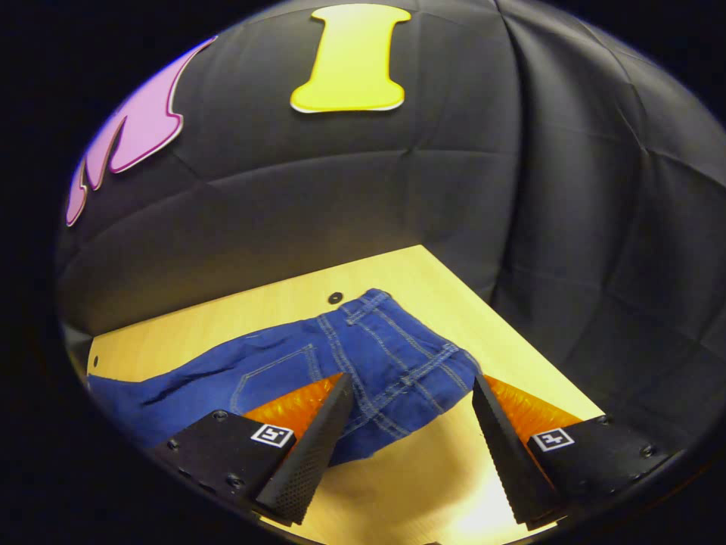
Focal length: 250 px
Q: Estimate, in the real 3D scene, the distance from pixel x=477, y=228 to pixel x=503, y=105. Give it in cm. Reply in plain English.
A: The distance is about 30.4 centimetres.
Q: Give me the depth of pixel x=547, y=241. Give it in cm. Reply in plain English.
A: Estimated at 39.5 centimetres.
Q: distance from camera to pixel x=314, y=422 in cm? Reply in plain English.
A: About 8.8 centimetres from the camera.
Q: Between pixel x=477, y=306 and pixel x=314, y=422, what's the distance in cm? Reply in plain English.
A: roughly 29.7 centimetres
